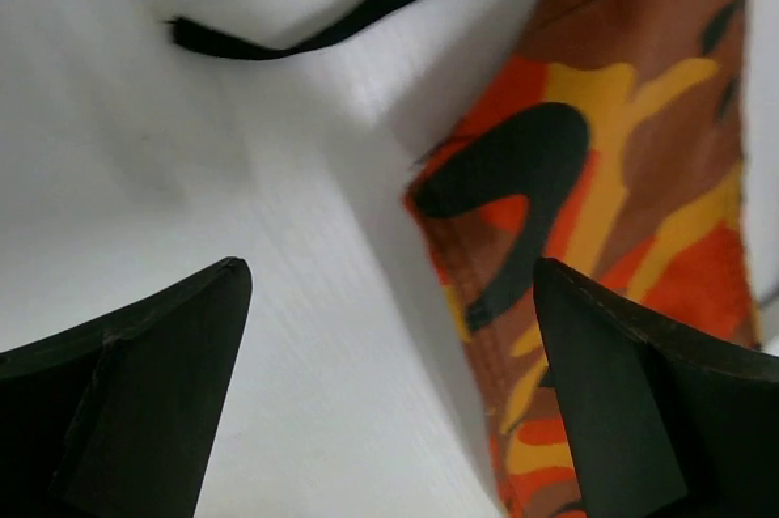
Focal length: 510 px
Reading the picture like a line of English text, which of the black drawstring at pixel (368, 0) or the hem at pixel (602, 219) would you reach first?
The black drawstring.
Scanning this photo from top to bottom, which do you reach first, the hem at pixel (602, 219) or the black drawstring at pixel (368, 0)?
The black drawstring.
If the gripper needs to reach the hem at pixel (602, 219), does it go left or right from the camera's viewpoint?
Right.
